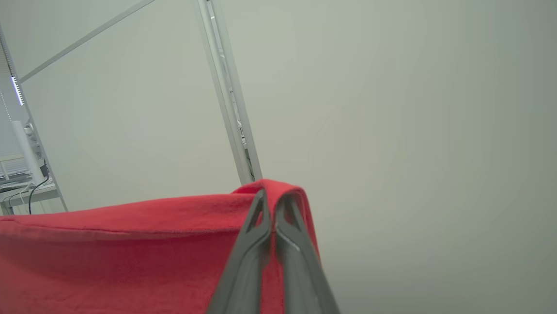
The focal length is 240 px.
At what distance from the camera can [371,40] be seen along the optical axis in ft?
1.859

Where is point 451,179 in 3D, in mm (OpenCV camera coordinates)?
(416, 55, 581)

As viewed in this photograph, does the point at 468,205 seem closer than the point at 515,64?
No

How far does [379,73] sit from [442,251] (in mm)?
481

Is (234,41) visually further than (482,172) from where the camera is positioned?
Yes

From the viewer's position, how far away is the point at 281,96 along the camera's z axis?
2.191 ft

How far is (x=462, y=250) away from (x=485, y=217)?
4.01 inches

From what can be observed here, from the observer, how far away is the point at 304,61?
62.6 centimetres

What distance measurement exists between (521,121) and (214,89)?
76.2cm

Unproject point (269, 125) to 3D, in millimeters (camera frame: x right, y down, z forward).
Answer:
(-28, -89, 698)

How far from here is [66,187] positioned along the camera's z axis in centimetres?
101.6

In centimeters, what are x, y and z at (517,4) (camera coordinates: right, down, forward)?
(48.6, -31.1, 46.7)

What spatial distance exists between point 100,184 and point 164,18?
700mm

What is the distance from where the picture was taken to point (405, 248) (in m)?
0.651

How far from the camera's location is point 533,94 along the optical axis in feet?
1.628

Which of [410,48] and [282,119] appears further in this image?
[282,119]

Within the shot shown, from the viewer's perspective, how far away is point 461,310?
63.8 cm

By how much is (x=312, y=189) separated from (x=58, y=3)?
113.0 centimetres

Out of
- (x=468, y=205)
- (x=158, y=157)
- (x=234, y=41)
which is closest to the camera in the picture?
(x=468, y=205)

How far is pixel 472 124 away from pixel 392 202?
256 mm

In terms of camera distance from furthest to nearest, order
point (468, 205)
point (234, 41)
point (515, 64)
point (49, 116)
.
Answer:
1. point (49, 116)
2. point (234, 41)
3. point (468, 205)
4. point (515, 64)

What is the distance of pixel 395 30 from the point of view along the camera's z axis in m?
0.547

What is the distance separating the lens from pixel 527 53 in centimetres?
48.3
